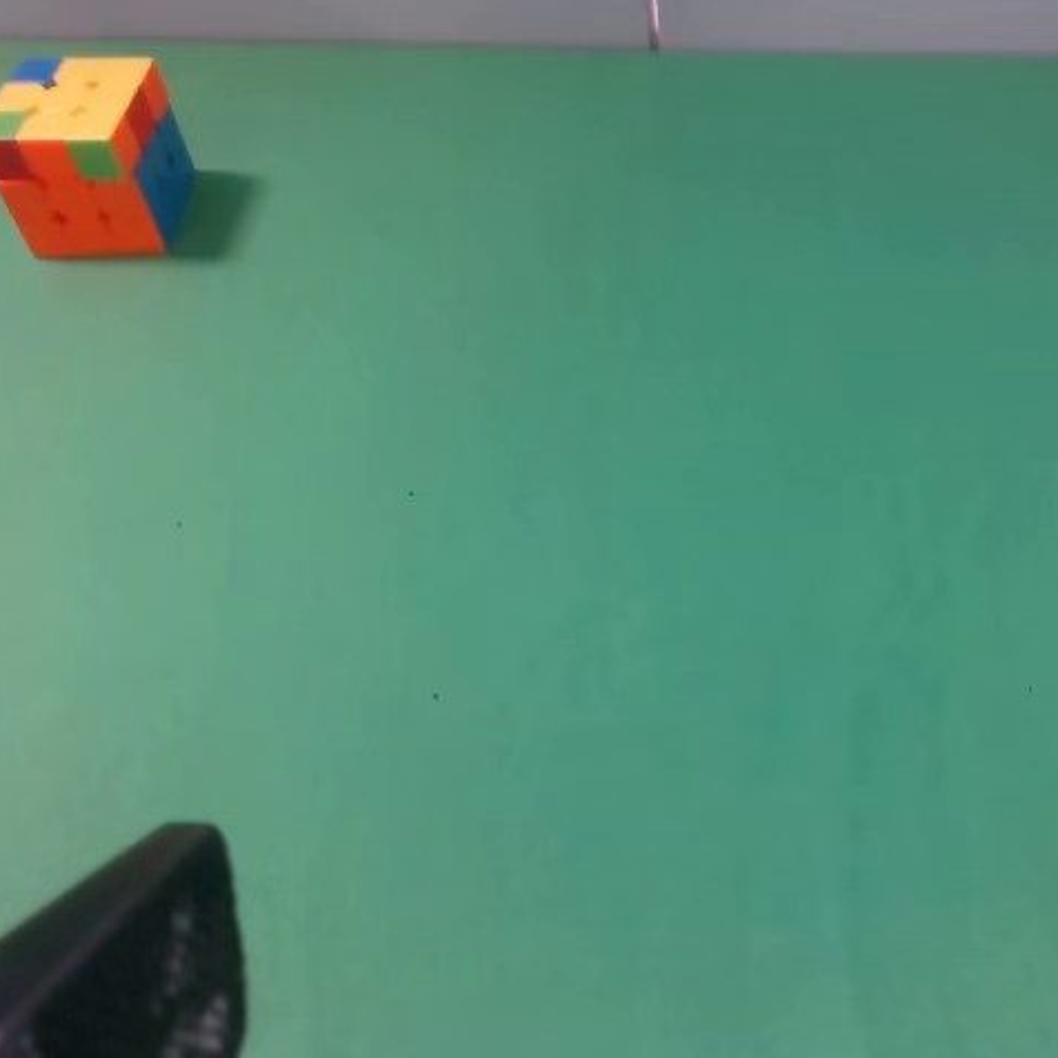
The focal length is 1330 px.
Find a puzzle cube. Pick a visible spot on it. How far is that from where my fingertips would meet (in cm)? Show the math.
Where the fingertips would meet: at (747, 876), depth ≈ 12.0 cm
Puzzle cube: at (90, 163), depth ≈ 52.3 cm
Ahead = object depth - fingertip depth = 52.3 - 12.0 = 40.3 cm
Right of the fingertips ≈ -23.8 cm
Down from the fingertips ≈ -17.4 cm
Distance = √(ahead² + right² + down²) = √(40.3² + (-23.8)² + (-17.4)²) = 49.9 cm
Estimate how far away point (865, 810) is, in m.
0.381
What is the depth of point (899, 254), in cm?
54.9
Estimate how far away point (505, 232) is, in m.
0.565
